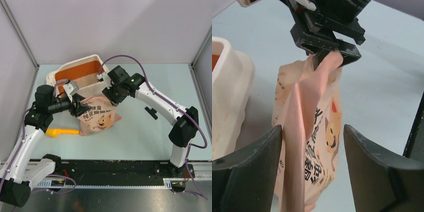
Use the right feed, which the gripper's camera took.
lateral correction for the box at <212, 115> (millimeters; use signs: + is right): -163
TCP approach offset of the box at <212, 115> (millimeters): 86
